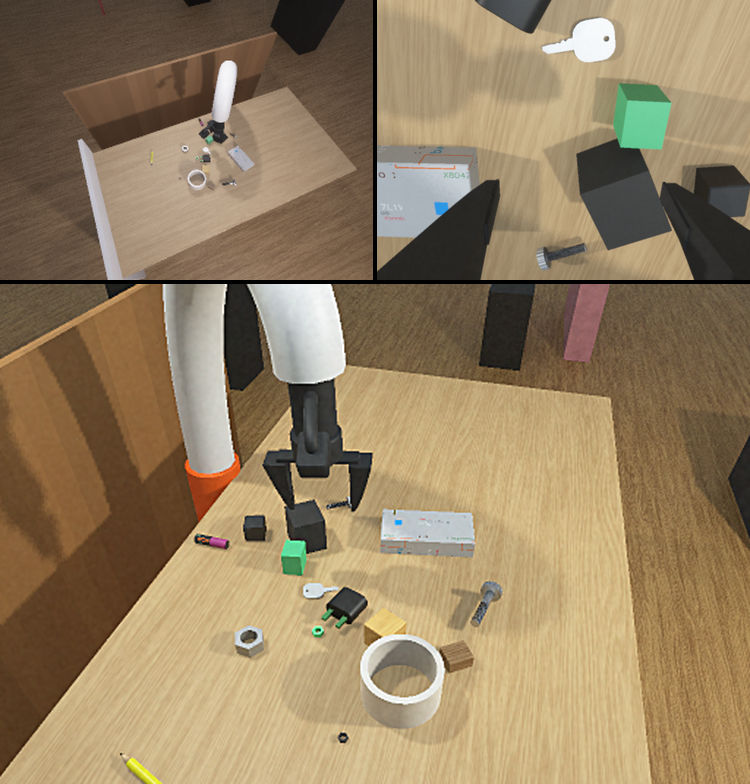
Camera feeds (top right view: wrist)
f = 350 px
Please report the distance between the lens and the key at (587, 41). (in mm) 229 mm.
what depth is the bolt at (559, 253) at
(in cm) 30.2 cm.
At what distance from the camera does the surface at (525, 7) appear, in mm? 200 mm.
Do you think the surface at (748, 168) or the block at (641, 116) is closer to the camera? The block at (641, 116).
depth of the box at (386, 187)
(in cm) 25.1 cm.
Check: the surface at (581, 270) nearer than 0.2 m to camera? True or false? False.
